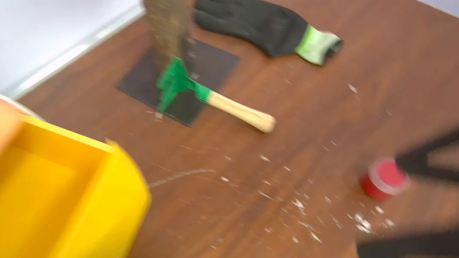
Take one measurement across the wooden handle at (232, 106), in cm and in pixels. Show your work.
Real span ≈ 9.3 cm
Edges: (209, 94), (273, 127)
Apparent span = √((273 − 209)² + (127 − 94)²) = 72 px
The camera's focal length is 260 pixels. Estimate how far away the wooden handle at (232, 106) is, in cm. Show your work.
Depth = focal length × real span / apparent span = 260 × 9.3 / 72 = 33.6 cm
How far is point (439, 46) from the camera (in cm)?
40.9
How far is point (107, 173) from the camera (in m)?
0.154
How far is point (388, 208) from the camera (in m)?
0.302
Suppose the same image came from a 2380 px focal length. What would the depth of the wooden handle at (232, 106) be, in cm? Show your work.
Depth = focal length × real span / apparent span = 2380 × 9.3 / 72 = 307.4 cm
